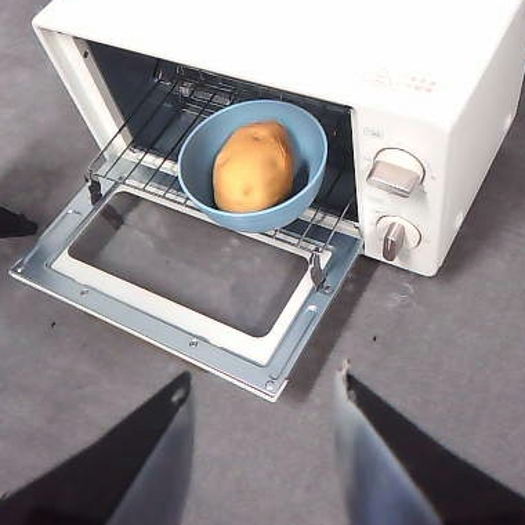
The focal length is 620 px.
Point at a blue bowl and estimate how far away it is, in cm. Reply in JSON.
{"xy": [203, 159], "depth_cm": 51.4}
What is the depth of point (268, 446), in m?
0.496
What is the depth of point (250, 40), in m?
0.450
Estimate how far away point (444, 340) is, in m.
0.519
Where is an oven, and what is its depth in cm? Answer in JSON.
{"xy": [366, 7], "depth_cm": 44.8}
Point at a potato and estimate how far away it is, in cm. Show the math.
Position in the image: (254, 167)
Endpoints: (213, 166), (293, 166)
Size in the image = 293 - 213 = 80 px
True size ≈ 6.3 cm
Depth = focal length × true size / size in the image = 620 × 6.3 / 80 = 48.8 cm
